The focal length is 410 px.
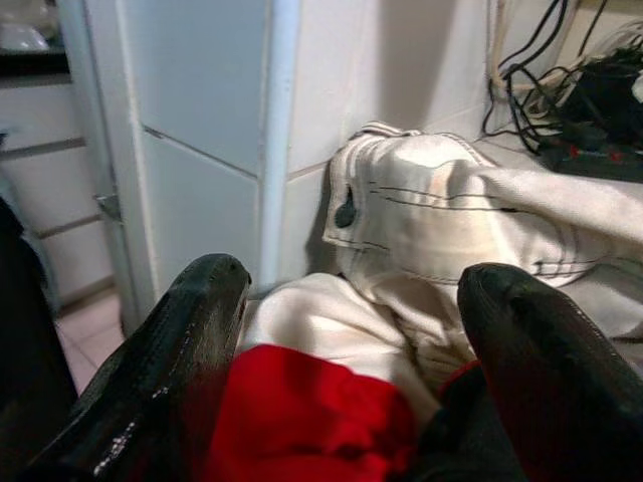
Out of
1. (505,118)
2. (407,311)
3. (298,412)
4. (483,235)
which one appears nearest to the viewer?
(298,412)

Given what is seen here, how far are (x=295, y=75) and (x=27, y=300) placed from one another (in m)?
0.33

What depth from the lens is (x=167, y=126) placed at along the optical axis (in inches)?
10.90

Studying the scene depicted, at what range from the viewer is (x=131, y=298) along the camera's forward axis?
0.40 meters

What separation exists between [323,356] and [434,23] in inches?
10.95

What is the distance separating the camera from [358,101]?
28.0cm

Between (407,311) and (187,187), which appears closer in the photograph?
(407,311)

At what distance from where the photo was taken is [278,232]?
0.27 meters

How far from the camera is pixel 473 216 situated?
0.19m

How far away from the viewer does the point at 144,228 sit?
13.34 inches

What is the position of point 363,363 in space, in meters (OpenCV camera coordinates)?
(0.023, 0.067, 0.214)

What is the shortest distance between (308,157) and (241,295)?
172 millimetres

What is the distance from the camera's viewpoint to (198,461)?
70 millimetres

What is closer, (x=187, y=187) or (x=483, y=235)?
(x=483, y=235)

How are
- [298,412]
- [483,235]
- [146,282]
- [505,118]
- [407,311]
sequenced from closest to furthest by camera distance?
[298,412], [483,235], [407,311], [146,282], [505,118]

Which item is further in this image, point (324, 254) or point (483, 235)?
point (324, 254)

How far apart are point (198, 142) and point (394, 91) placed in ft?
0.51

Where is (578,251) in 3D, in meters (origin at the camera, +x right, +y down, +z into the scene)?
(0.120, 0.007, 0.187)

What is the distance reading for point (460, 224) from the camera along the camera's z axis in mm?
190

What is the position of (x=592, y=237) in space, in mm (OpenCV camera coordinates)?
(122, 0, 180)

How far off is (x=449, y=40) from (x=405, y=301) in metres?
0.26

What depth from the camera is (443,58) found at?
365mm

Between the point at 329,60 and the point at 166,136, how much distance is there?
0.414 ft
